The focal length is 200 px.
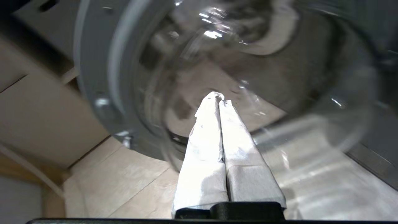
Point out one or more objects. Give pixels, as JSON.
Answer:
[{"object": "open door", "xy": [249, 62]}]

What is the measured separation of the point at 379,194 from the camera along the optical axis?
0.620 metres
